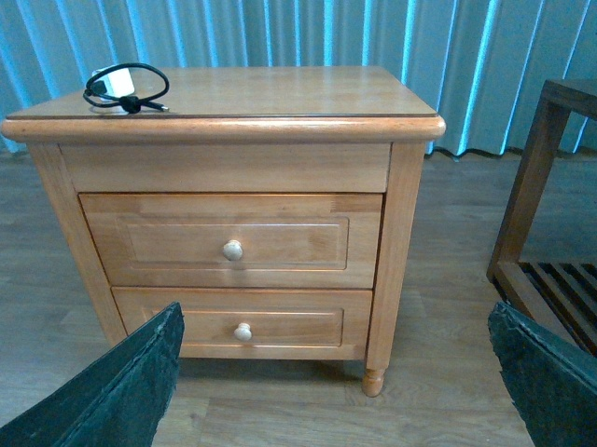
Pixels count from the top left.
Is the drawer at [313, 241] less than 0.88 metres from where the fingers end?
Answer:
yes
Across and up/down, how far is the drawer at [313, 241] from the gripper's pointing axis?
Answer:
0.009 metres to the right / 0.182 metres down
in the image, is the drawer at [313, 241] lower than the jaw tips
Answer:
no
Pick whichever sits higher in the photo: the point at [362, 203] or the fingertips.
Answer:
the point at [362, 203]
